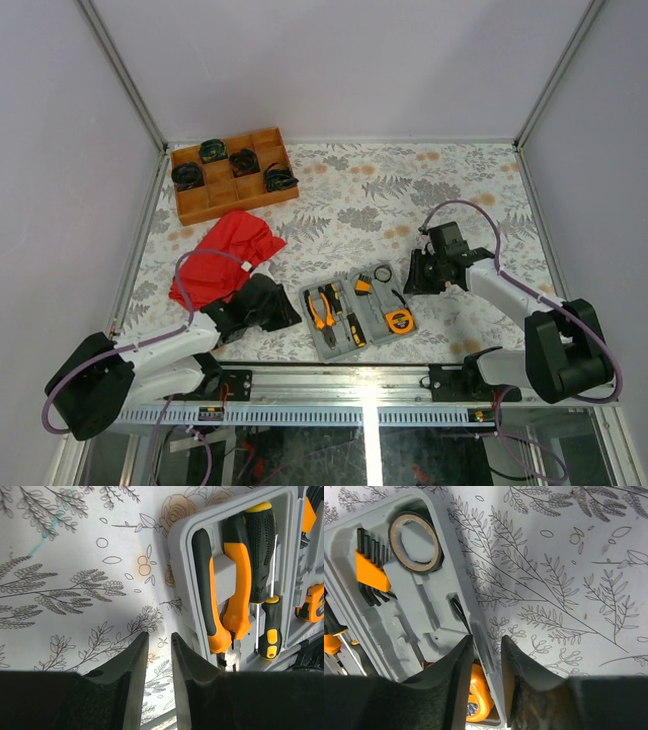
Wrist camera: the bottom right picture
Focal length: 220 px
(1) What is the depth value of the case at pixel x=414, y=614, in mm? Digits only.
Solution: 179
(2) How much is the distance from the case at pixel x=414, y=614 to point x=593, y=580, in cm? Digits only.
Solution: 13
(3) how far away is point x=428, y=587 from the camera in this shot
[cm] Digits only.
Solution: 16
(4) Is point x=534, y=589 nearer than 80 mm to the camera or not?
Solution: Nope
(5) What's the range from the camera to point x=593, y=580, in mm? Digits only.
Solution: 132
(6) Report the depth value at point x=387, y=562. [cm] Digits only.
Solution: 16
